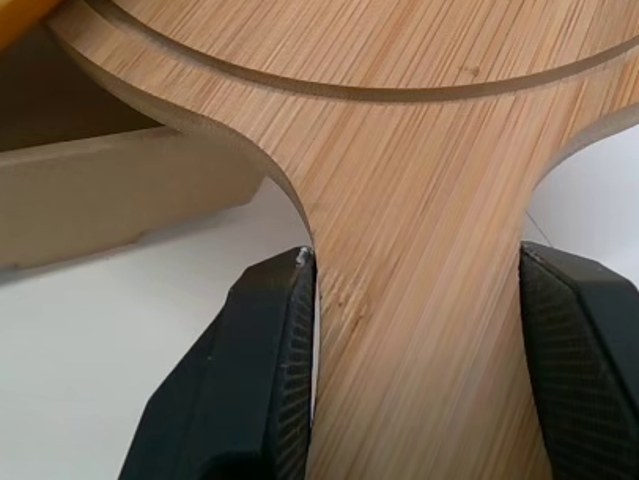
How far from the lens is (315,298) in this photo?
9.3 cm

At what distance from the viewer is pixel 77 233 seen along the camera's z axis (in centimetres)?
14.8

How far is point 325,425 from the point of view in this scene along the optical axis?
82 mm

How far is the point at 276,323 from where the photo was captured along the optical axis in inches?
2.90

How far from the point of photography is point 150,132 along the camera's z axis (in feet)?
0.45

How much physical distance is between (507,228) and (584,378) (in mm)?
30

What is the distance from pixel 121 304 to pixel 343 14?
9.1cm

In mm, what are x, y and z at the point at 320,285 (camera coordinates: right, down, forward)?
(0, 7, 91)

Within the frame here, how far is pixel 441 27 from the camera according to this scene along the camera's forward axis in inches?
4.35

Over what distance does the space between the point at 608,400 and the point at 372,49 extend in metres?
0.07

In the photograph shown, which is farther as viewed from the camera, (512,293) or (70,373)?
(70,373)

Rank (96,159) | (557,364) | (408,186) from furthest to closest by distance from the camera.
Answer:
(96,159), (408,186), (557,364)

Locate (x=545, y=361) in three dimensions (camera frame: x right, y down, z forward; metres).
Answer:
(0.030, 0.016, 0.080)

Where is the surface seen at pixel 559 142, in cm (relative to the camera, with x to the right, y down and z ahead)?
(4.0, -1.6, 9.9)

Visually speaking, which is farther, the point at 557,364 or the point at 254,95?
the point at 254,95

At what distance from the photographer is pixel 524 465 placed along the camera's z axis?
0.08 meters

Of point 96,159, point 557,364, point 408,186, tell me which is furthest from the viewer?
point 96,159

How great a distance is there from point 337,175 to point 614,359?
0.05 metres

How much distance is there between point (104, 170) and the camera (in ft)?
0.44

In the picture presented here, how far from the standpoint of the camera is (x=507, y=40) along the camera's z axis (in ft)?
0.35

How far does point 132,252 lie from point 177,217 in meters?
0.01

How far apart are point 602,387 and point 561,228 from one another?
0.18m

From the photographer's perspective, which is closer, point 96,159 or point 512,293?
point 512,293
